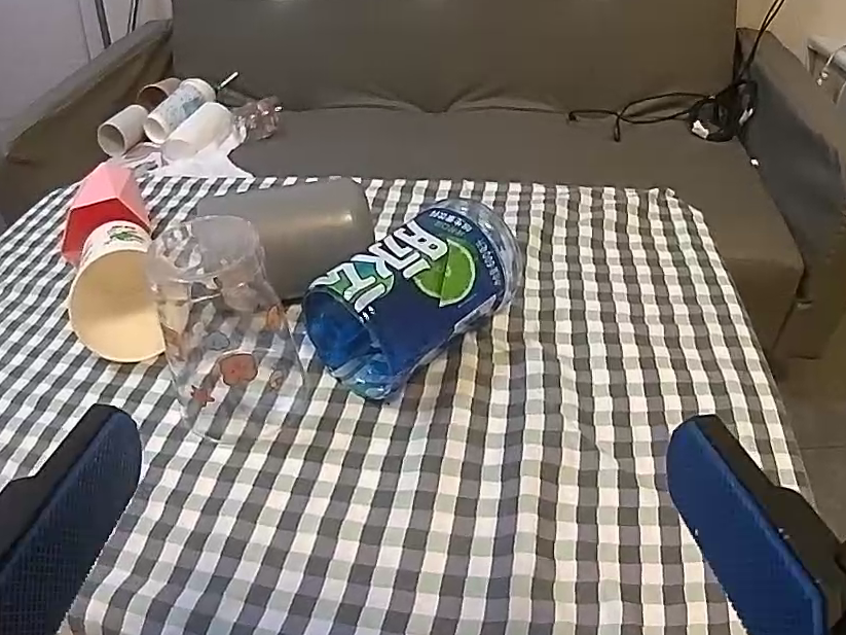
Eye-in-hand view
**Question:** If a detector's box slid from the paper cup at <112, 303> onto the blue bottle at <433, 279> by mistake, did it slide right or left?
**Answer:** right

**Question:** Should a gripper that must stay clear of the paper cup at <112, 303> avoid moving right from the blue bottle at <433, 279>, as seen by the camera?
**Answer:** no

